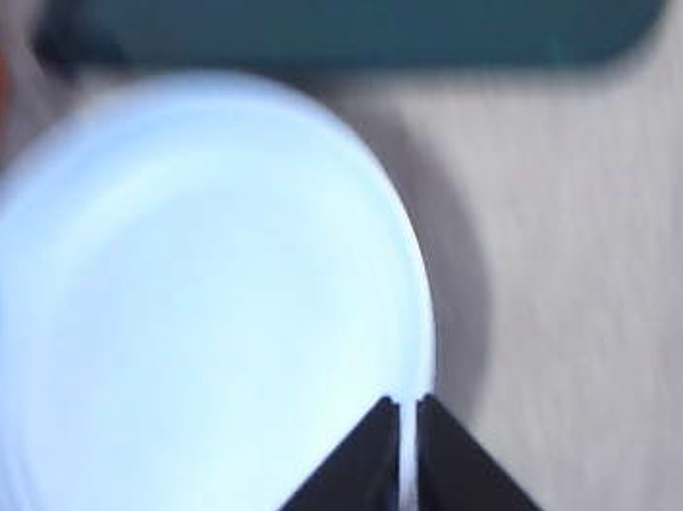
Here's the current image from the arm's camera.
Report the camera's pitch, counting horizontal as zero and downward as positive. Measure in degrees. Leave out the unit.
60
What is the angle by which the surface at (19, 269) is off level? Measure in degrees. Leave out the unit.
52
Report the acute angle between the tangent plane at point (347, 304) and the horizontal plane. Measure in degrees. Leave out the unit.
2
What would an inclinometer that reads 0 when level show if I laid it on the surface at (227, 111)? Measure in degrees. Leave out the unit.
72
